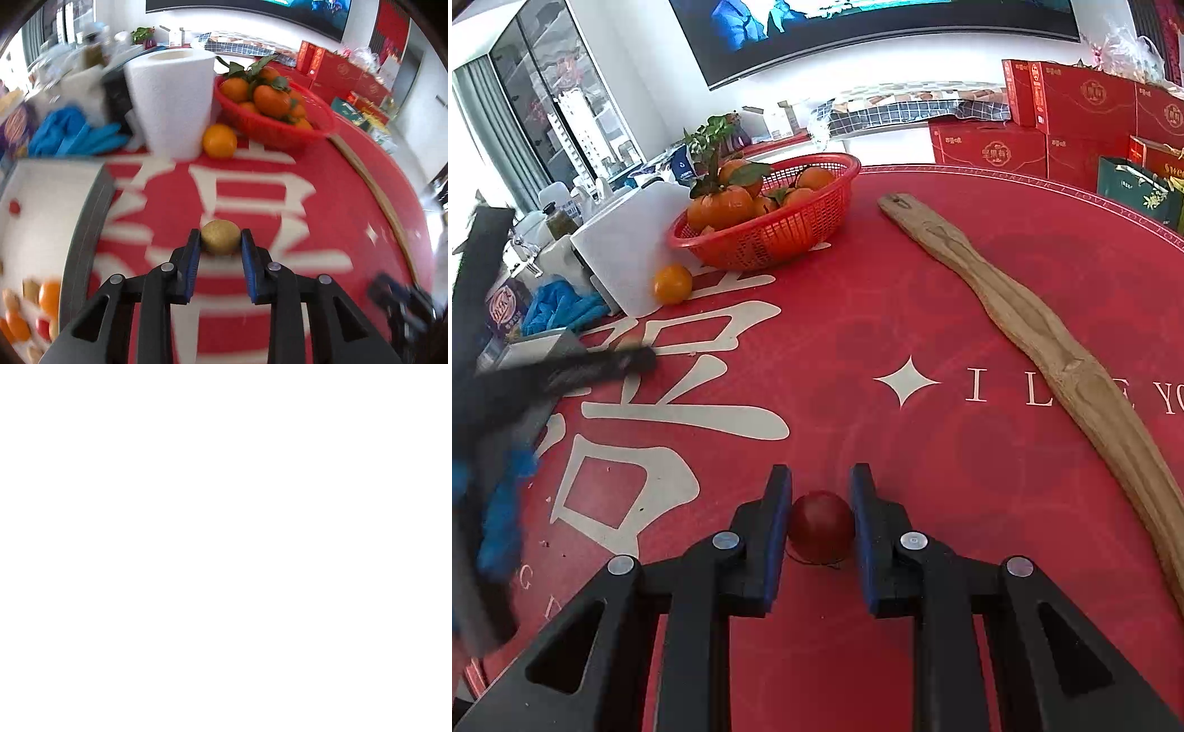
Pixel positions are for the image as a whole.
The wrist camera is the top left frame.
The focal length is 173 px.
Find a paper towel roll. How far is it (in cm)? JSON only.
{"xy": [170, 101], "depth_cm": 12.1}
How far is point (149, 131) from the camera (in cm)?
14.8
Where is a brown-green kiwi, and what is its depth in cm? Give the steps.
Location: (221, 237)
Edge pixels: (201, 238), (240, 236)
Span in the image = sqrt((240 - 201)**2 + (238 - 236)**2) = 39 px
Physical span ~ 2.6 cm
Distance = focal length * physical span / span in the image = 173 * 2.6 / 39 = 11.5 cm
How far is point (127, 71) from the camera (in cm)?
10.5
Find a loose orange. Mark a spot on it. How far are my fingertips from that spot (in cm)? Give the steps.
Where the fingertips would meet: pixel (219, 235), depth ~ 13.1 cm
Loose orange: pixel (220, 141), depth ~ 15.8 cm
Forward = object depth - fingertip depth = 15.8 - 13.1 = 2.7 cm
Right of the fingertips ~ 0.1 cm
Down from the fingertips ~ -8.2 cm
Total distance = sqrt(forward**2 + right**2 + down**2) = sqrt(2.7**2 + 0.1**2 + (-8.2)**2) = 8.6 cm
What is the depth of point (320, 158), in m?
0.199
